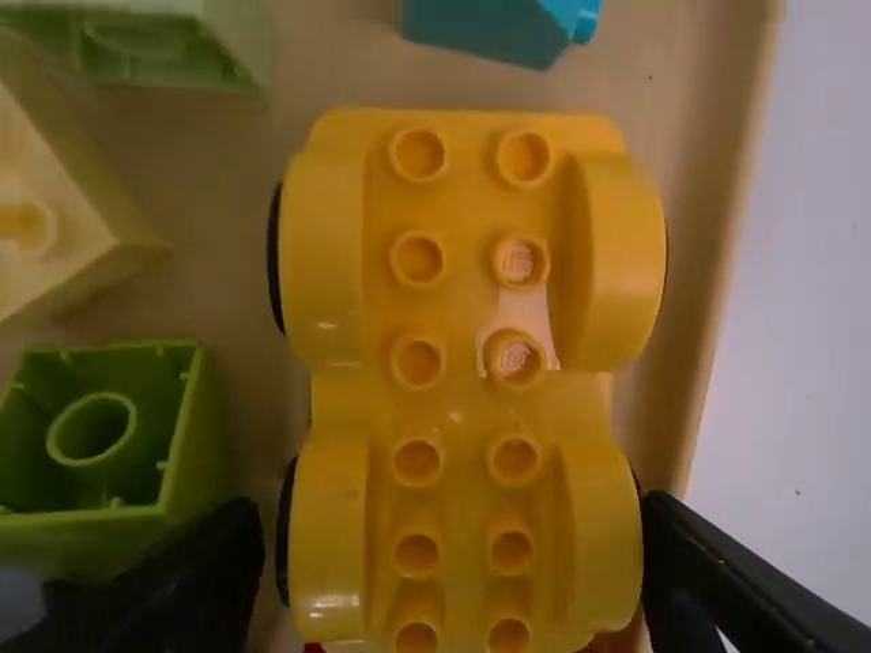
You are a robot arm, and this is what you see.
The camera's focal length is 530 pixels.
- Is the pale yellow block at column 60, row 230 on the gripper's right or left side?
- left
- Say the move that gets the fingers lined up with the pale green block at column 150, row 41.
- left: 1.8 inches and up: 3.0 inches
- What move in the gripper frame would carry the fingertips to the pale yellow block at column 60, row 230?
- left: 2.4 inches, up: 2.0 inches and forward: 0.4 inches
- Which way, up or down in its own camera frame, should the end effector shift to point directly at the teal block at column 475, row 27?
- up
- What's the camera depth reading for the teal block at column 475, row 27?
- around 3.7 inches
